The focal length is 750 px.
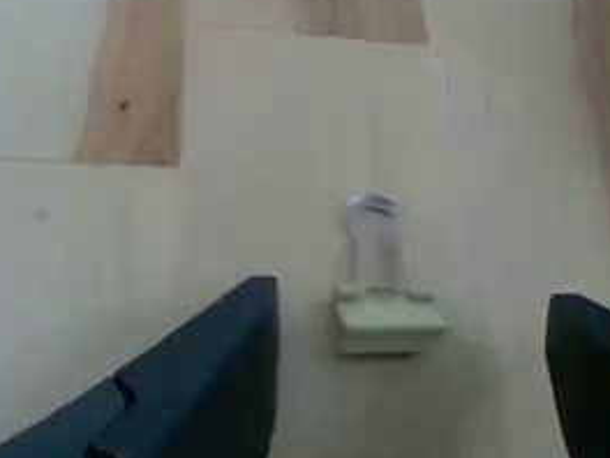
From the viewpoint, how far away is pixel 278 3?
0.129m

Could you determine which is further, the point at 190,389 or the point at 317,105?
the point at 317,105

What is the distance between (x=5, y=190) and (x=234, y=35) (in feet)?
0.144

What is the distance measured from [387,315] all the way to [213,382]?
0.142 feet

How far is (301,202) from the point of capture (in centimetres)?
11.8

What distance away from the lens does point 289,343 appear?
0.111 meters

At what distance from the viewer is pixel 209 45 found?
124mm

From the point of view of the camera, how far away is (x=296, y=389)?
10.9 cm

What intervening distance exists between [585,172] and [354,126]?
43 millimetres

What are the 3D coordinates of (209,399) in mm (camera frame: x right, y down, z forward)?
(-9, 16, 73)

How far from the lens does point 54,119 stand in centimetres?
11.5

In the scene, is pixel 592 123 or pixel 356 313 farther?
pixel 592 123

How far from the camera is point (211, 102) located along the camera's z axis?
0.120 metres

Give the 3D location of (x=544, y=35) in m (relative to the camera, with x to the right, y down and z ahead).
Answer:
(0.045, -0.037, 0.138)

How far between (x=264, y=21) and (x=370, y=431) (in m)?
0.069

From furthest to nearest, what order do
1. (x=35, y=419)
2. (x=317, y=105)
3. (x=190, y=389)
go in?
(x=317, y=105) → (x=35, y=419) → (x=190, y=389)

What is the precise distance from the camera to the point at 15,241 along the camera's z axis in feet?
0.353

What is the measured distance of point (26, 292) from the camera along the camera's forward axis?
4.17 inches

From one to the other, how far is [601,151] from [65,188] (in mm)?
92

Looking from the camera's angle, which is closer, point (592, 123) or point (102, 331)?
point (102, 331)

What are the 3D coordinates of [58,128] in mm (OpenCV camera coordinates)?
(-37, -15, 114)

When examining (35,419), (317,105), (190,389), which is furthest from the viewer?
(317,105)
